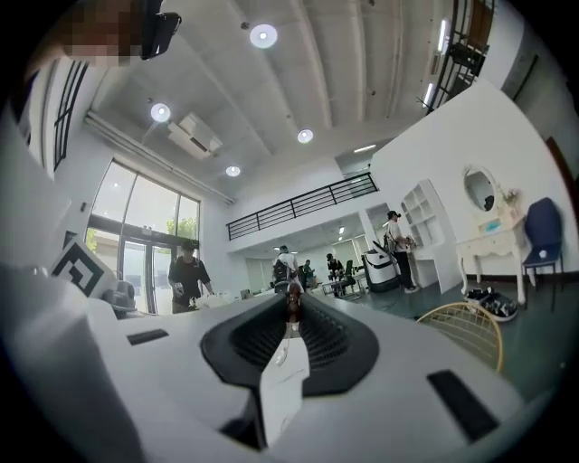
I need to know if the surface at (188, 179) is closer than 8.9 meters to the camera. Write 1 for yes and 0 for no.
1
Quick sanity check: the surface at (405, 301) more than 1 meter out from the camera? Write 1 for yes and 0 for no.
1
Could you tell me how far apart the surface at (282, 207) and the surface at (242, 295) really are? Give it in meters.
about 3.877 meters
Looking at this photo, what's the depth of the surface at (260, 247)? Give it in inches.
about 212.8 inches
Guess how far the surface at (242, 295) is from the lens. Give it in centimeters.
about 508.6 centimeters
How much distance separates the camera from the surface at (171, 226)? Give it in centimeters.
about 350.8 centimeters
